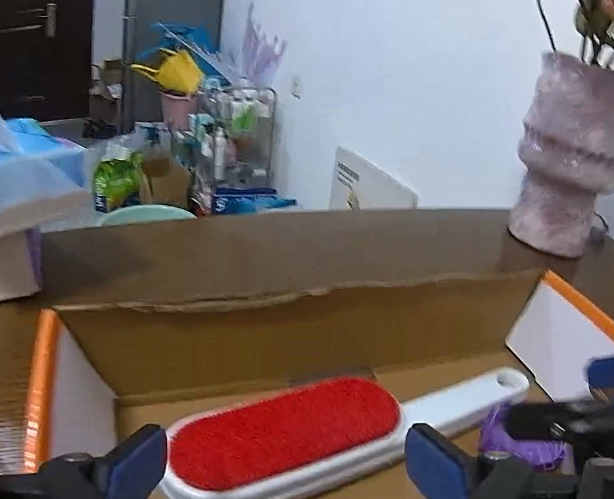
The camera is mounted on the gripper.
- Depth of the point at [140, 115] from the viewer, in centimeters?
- The depth is 277.8 cm.
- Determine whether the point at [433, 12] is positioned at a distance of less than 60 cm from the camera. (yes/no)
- no
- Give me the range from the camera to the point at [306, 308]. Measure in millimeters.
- Looks like 265 mm.
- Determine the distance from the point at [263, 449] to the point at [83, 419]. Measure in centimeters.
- 8.2 cm or so.
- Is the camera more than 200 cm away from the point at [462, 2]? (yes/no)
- no
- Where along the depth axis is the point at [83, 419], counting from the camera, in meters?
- About 0.189 m.
